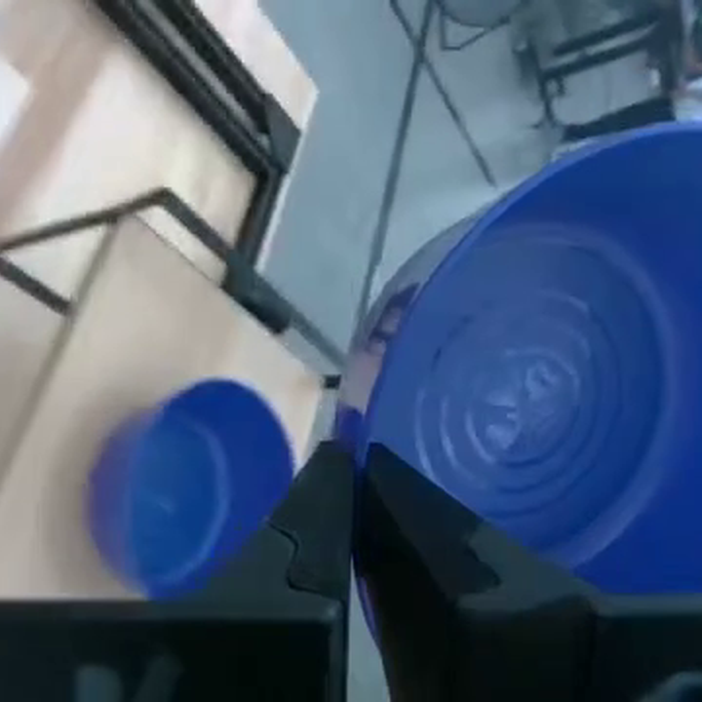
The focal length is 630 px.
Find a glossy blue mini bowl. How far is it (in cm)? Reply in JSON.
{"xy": [192, 476], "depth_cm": 34.7}
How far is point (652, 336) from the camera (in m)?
0.15
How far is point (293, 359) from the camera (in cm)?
44.4
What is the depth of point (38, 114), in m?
0.47
